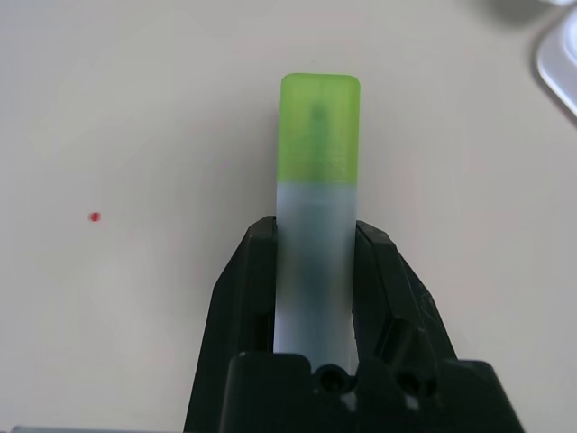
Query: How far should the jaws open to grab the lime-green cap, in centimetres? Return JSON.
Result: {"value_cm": 2.4}
